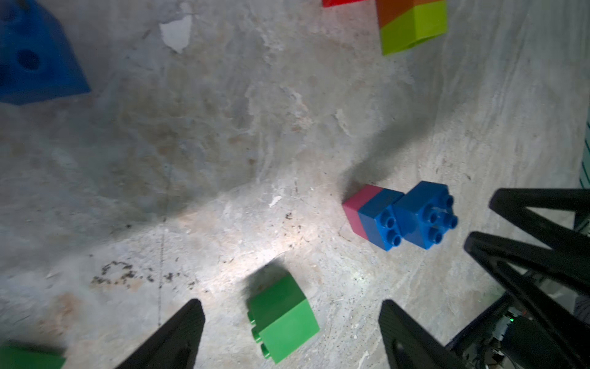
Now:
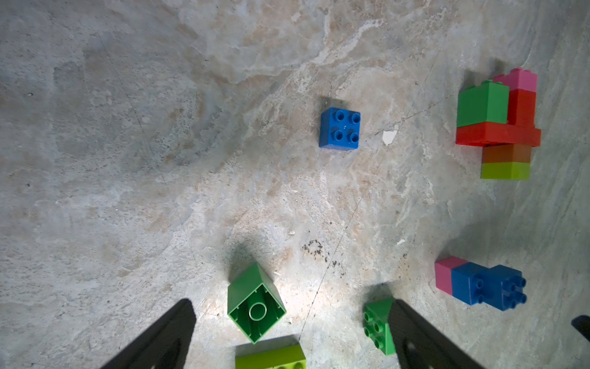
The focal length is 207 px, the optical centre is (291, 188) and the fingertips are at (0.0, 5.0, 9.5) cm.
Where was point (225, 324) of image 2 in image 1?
out of view
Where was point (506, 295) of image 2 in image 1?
[429, 226]
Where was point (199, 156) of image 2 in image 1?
out of view
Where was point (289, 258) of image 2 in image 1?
[75, 307]
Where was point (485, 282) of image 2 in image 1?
[400, 216]
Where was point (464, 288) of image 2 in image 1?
[375, 232]
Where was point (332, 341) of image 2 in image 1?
[217, 360]
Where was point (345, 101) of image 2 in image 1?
out of view
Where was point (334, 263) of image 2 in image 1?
[169, 276]
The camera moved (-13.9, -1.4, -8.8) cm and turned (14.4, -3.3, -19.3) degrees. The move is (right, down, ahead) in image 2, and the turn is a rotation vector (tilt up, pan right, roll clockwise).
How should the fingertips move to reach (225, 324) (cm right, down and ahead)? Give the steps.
Same point in image 1: out of view, so can't triangulate
Depth ~ 18.9 cm
Right of the camera ~ -6.0 cm
Down from the camera ~ 11.6 cm
From the fingertips = (right, down, depth) - fingertips = (-6.0, 11.6, 18.9) - (0.0, 5.0, 9.5) = (-6.0, 6.6, 9.4) cm
If I closed now, would that point be between the fingertips? no
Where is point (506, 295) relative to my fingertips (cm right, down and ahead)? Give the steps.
Same point in image 1: (429, 226)
Lens distortion: small
Without the rotation = (429, 226) rotated by (-14.4, 3.3, 19.3) degrees = (431, 341)
Disparity in x = 431 - 506 = -75 px
Pixels from centre = 431 - 291 = 140 px
Depth = (focal length * move right - pixels from centre * move ahead) / disparity = (207 * (-13.9) - 140 * (-8.8)) / (-75) = (-2877.3 - (-1232)) / (-75) = -1645.3 / (-75) = 21.9 cm
Right of the camera ~ 22.9 cm
Down from the camera ~ 10.7 cm
From the fingertips = (right, down, depth) - fingertips = (22.9, 10.7, 21.9) - (0.0, 5.0, 9.5) = (22.9, 5.7, 12.4) cm
If I closed now, would that point be between the fingertips? no
